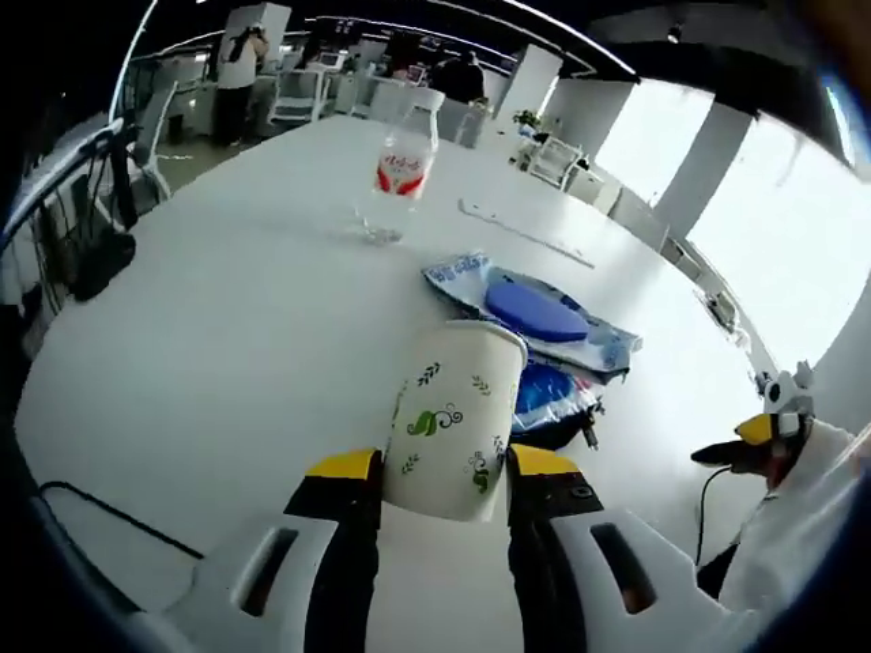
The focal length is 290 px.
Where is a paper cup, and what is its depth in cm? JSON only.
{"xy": [457, 395], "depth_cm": 10.7}
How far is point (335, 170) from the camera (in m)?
0.417
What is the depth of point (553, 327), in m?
0.234
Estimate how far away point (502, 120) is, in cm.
432.5
